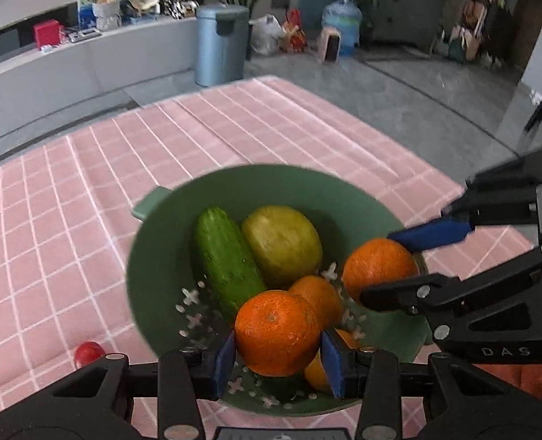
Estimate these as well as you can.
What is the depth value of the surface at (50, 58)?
113.2 centimeters.
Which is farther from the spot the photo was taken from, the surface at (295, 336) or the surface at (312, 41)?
The surface at (312, 41).
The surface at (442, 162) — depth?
128.2 centimeters.
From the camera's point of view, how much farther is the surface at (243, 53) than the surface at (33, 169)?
111.2 centimeters.
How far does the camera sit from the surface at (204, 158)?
40.6 centimeters.
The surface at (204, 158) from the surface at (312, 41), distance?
222.6 centimeters.
